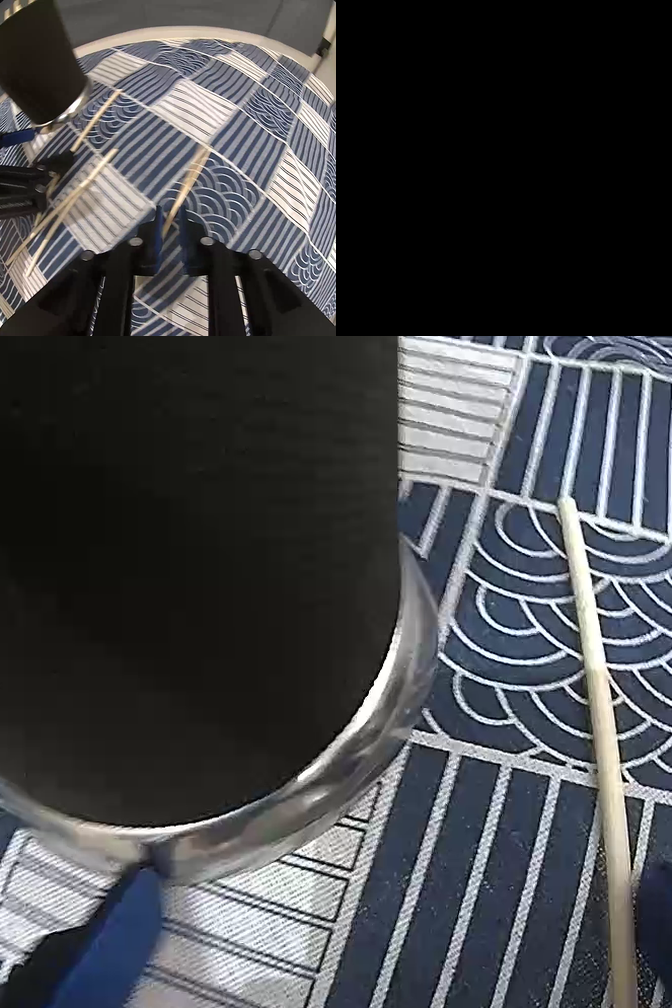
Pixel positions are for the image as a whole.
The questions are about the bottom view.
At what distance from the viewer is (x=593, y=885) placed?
11.0cm

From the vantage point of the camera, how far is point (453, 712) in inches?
5.16

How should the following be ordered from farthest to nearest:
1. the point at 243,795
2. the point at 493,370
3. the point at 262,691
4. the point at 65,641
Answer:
the point at 493,370 → the point at 243,795 → the point at 262,691 → the point at 65,641

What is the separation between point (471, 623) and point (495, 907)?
0.210ft

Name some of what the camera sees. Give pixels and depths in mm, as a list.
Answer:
- long skewer (611, 854): 110 mm

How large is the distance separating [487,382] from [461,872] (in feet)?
0.502

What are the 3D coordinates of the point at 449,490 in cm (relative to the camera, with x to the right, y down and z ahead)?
(3.0, -4.9, 16.2)

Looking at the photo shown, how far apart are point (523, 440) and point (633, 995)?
0.491 ft

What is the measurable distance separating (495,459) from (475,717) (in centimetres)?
8.1

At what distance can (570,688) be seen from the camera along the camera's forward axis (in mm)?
131

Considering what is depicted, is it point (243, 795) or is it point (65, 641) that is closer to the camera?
point (65, 641)

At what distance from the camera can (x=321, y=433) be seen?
0.209ft

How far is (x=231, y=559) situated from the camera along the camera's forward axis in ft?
0.220

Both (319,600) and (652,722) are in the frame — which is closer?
(319,600)

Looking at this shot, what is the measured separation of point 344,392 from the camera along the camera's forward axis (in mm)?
63

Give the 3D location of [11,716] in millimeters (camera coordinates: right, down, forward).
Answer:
(-43, 5, 75)

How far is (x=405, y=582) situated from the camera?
0.455 ft

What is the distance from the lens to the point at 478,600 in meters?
0.144
